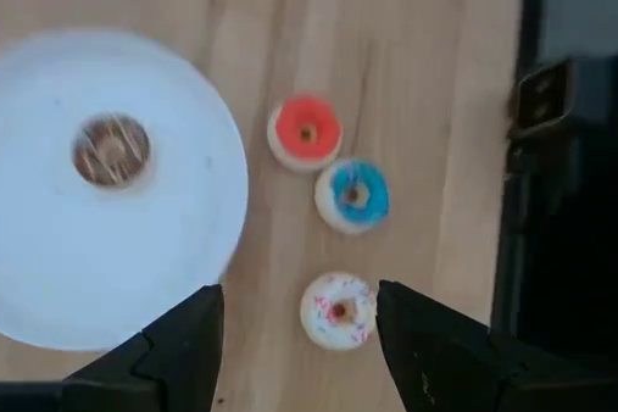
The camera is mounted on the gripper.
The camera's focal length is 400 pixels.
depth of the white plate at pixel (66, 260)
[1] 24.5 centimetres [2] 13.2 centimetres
1
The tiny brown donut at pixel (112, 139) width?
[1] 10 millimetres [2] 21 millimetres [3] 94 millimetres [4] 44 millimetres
4
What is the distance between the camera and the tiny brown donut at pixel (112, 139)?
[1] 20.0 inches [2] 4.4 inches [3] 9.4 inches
3
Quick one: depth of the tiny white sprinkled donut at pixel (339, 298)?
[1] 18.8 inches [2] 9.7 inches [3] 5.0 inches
2
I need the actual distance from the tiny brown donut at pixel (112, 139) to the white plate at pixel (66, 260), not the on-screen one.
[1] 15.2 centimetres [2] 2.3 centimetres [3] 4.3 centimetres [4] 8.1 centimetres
4
